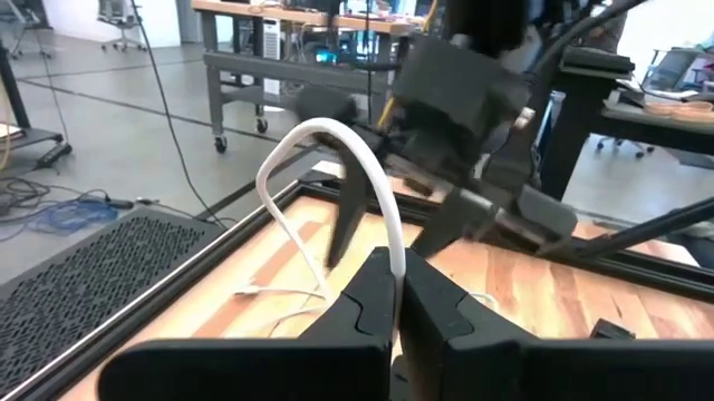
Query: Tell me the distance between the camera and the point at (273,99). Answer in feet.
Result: about 8.6 feet
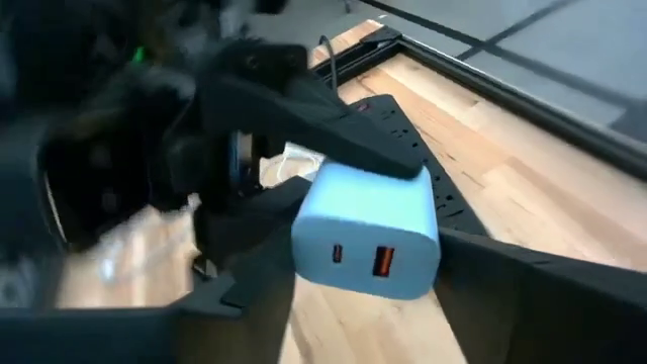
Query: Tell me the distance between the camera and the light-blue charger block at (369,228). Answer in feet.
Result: about 0.3 feet
